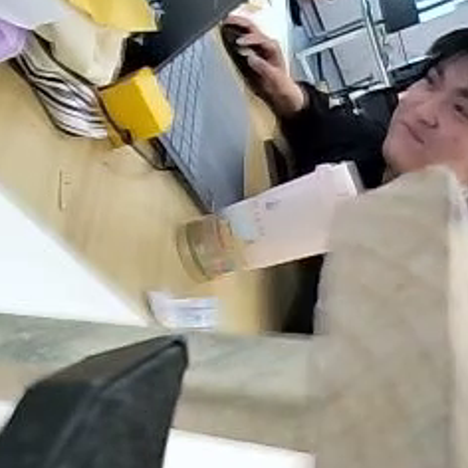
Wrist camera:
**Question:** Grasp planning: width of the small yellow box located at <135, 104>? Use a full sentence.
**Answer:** In reality, the small yellow box located at <135, 104> is 5.0 cm wide.

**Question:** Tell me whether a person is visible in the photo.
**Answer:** Yes, a person is visible.

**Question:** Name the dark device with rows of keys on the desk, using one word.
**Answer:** Laptop

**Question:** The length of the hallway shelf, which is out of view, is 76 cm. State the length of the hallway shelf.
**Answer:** 76 cm

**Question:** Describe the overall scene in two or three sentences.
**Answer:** A tilted view shows a light wooden desk with a laptop, a tall pale container, a yellow object and some bundled items on it. A person in dark clothing sits at the desk with one hand reaching out beside the laptop. Blurry beige and black shapes fill the foreground.

